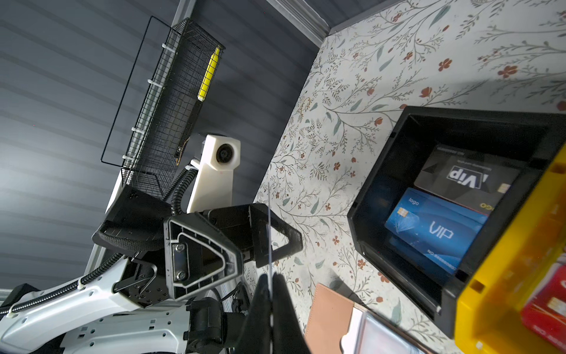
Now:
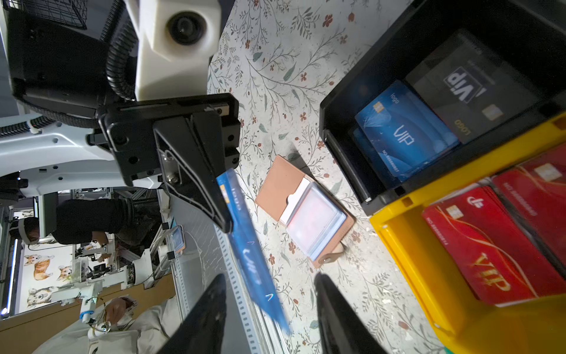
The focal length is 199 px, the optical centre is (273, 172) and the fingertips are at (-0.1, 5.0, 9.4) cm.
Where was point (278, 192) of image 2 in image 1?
[327, 335]
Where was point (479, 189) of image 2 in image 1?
[563, 269]
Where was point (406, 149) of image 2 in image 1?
[450, 243]
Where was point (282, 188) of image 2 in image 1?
[331, 329]
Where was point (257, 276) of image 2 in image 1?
out of view
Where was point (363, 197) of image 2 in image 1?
[431, 310]
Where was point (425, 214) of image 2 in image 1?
[526, 320]
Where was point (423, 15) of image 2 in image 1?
[401, 142]
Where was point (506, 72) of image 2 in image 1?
[493, 160]
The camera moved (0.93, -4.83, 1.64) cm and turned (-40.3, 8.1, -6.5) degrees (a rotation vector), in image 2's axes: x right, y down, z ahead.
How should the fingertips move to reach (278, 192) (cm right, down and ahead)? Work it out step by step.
Same point in image 1: (327, 335)
Lens distortion: small, but non-square pixels can throw off triangulation
Estimated depth ≈ 35.3 cm
Right of the camera ≈ 0.9 cm
Down from the camera ≈ 3.2 cm
From the fingertips = (right, down, depth) − fingertips = (0.9, 3.2, 35.3) − (-0.1, 5.0, 9.4) = (1.0, -1.8, 25.9) cm
Between the fingers? no
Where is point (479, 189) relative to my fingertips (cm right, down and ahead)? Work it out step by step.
Same point in image 1: (563, 269)
Lens distortion: small, but non-square pixels can throw off triangulation
Estimated depth ≈ 17.8 cm
Right of the camera ≈ 18.6 cm
Down from the camera ≈ 1.4 cm
From the fingertips = (right, down, depth) − fingertips = (18.6, 1.4, 17.8) − (-0.1, 5.0, 9.4) = (18.7, -3.6, 8.4) cm
Between the fingers? no
